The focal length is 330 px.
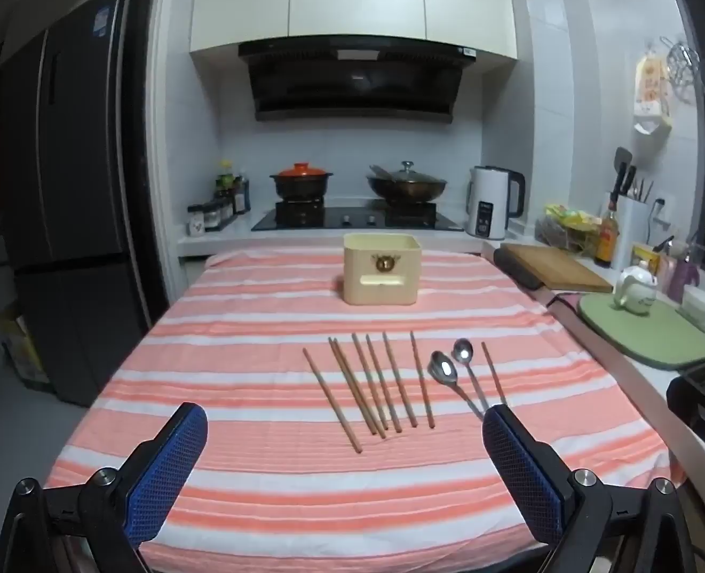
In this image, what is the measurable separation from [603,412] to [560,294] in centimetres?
31.5

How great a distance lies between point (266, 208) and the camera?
1519 millimetres

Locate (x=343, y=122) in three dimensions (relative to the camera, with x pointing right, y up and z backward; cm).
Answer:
(-3.5, 76.6, -140.3)

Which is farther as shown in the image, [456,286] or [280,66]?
[280,66]

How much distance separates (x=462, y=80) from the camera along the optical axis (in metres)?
1.326

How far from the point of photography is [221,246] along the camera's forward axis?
1002 millimetres

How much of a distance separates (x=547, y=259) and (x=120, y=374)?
1027 mm

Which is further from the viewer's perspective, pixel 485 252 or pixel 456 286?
pixel 485 252

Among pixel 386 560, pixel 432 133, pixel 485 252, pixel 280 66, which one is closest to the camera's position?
pixel 386 560

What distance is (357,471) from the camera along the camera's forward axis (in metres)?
0.318

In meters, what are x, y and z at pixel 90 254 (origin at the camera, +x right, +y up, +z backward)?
(-0.951, 0.139, -0.924)

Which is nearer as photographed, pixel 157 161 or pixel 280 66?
pixel 157 161

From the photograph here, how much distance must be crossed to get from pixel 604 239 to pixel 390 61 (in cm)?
103.5

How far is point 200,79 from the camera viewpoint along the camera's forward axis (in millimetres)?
1049

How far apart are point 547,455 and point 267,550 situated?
27.6cm

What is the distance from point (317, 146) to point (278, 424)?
4.426 ft

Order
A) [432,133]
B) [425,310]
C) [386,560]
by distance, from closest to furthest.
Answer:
[386,560], [425,310], [432,133]

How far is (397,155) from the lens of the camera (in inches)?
58.07

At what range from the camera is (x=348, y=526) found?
24.9 cm

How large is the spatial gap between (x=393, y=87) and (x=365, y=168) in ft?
1.387

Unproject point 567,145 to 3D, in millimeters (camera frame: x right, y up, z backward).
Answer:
(819, 554, -985)

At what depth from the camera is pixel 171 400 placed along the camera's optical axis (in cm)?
40.5

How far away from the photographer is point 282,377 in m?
0.472
